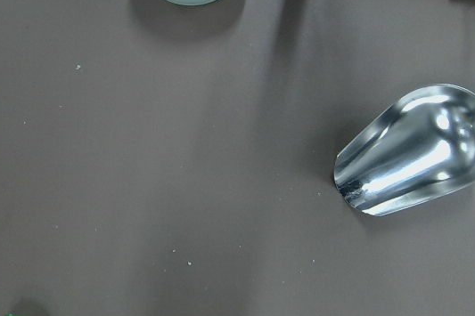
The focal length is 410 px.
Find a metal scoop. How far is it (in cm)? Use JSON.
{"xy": [432, 144], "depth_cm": 38.4}
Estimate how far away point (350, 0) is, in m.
0.465
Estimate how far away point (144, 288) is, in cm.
39.5
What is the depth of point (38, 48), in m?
0.478
